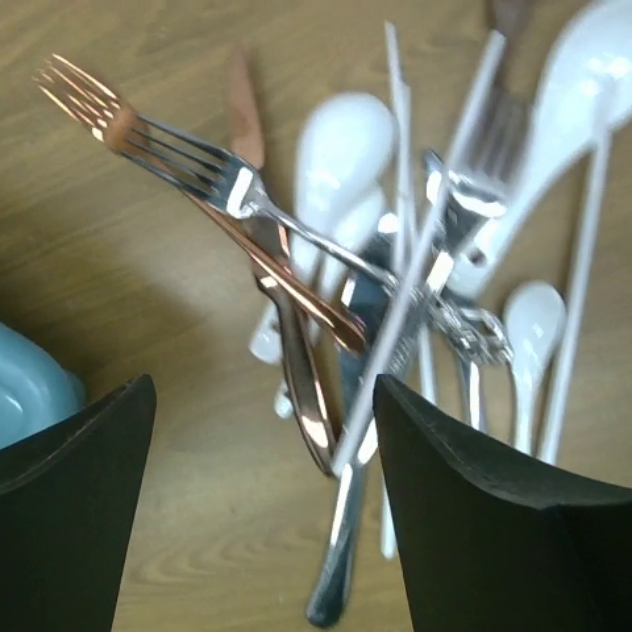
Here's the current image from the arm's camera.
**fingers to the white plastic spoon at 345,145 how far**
~13.4 centimeters

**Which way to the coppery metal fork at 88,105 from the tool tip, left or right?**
left

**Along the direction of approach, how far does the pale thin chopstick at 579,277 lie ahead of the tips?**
~8.7 centimeters

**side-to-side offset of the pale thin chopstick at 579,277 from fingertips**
right 14.5 centimeters

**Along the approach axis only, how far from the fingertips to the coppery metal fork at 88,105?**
~18.1 centimeters

